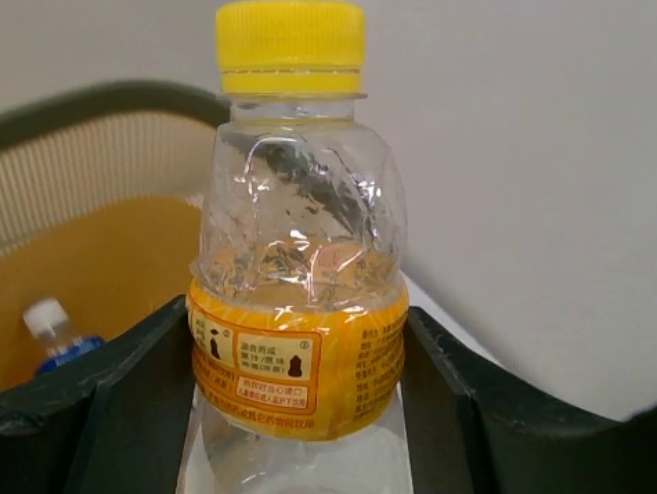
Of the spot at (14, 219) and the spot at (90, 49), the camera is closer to the spot at (14, 219).
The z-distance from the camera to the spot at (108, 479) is 8 cm.
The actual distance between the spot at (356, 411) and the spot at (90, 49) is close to 53 cm.
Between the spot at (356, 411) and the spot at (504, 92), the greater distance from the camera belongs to the spot at (504, 92).
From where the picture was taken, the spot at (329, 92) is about 12 cm away.
